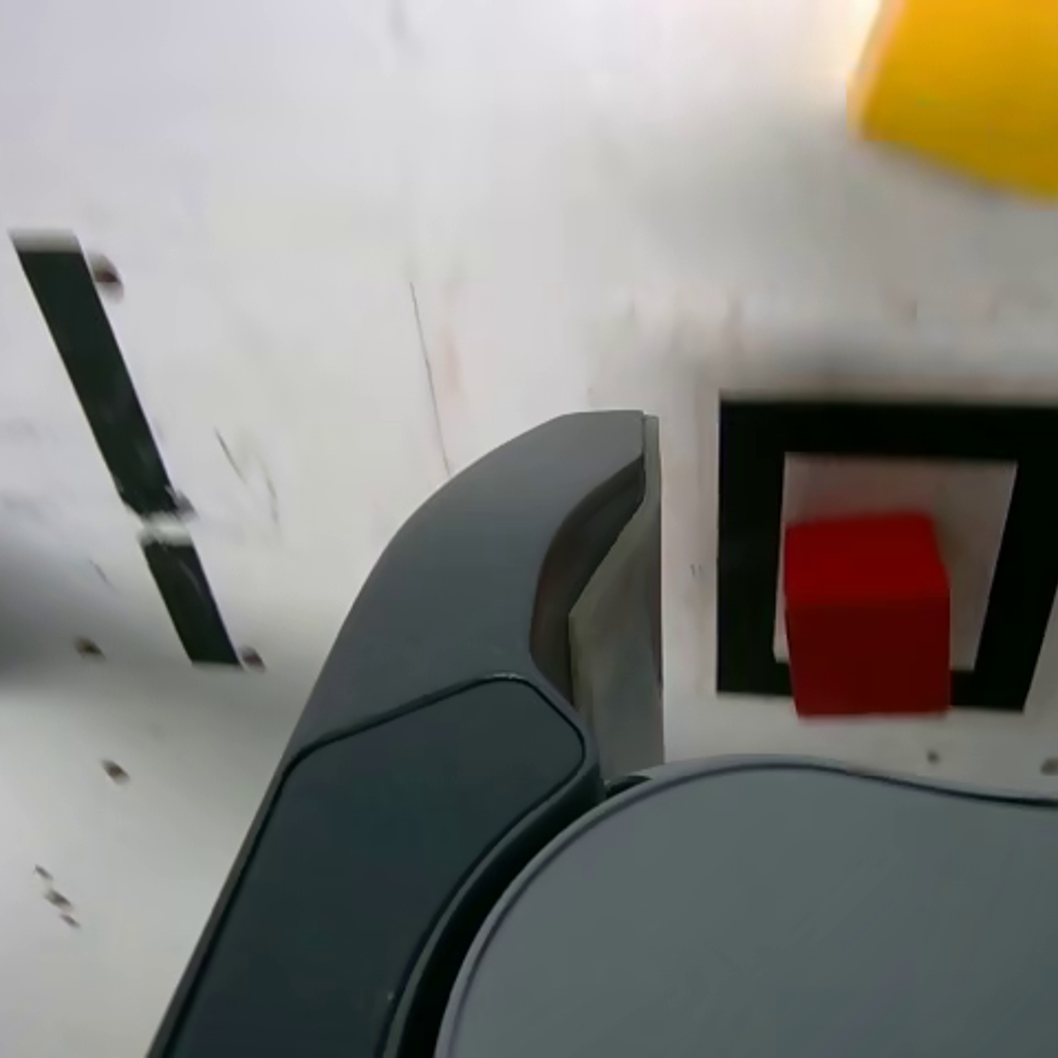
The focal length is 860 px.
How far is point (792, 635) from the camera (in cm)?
21.7
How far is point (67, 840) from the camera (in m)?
0.37
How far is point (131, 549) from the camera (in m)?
0.28
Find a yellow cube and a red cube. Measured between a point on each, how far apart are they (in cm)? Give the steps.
Yellow cube: pixel (1003, 78), depth ~ 14.9 cm
Red cube: pixel (869, 613), depth ~ 21.0 cm
Difference in the image plane ~ 10.0 cm
Depth difference = 21.0 - 14.9 = 6.1 cm
Distance = sqrt(difference in the image plane**2 + depth difference**2) = sqrt(10.0**2 + 6.1**2) = 11.7 cm
